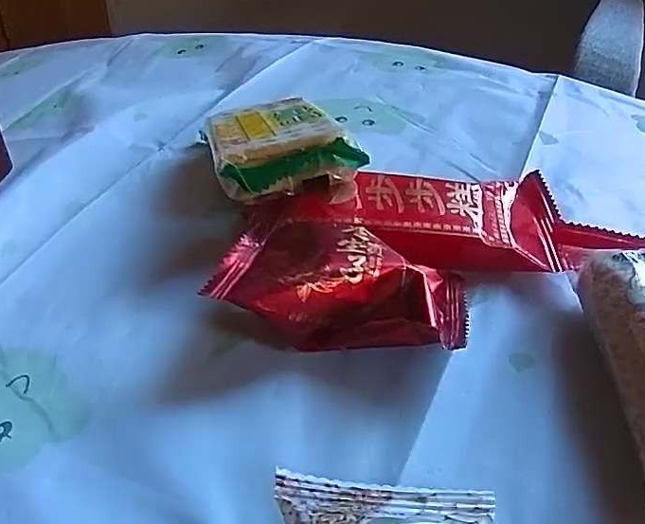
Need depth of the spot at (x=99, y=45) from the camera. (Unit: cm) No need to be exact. Approximately 49 cm.
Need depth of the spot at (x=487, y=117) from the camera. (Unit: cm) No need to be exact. Approximately 30 cm.
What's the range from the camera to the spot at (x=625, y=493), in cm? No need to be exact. Approximately 12 cm.
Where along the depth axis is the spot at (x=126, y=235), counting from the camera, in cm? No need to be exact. Approximately 23 cm.
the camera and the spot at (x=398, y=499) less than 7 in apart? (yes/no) Yes.
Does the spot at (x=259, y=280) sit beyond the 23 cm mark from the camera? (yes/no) No.
